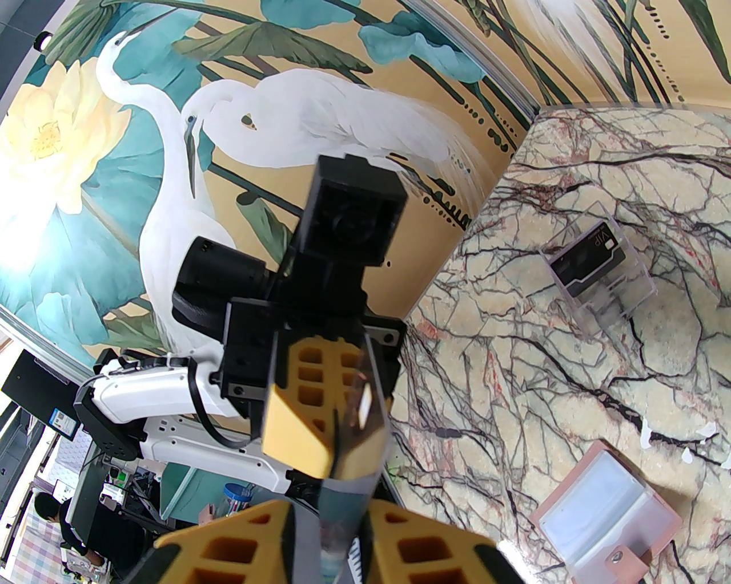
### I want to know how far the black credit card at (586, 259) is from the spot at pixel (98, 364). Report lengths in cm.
54.6 centimetres.

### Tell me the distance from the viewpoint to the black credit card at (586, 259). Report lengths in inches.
13.6 inches.

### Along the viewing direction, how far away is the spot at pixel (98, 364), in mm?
356 millimetres.

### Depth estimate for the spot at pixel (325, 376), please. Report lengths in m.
0.161 metres.

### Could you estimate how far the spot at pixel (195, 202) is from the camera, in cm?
63.7 centimetres.

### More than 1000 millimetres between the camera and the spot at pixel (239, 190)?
No.

